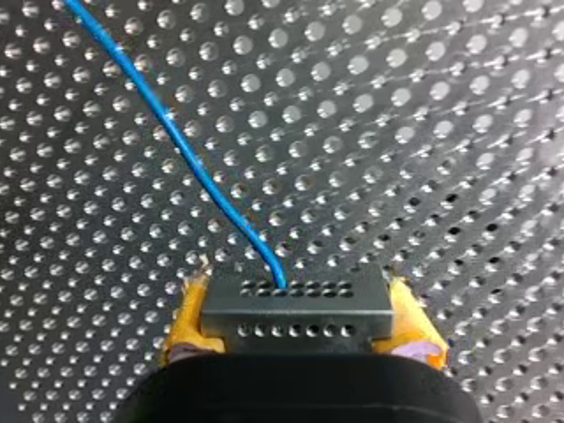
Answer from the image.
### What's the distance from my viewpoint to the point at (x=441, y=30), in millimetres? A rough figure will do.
270

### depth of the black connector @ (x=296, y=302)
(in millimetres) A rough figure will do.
114

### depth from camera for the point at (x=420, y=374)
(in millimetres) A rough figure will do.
82

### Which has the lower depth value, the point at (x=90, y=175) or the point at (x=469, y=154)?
point at (x=469, y=154)

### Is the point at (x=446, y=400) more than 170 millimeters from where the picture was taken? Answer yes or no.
no

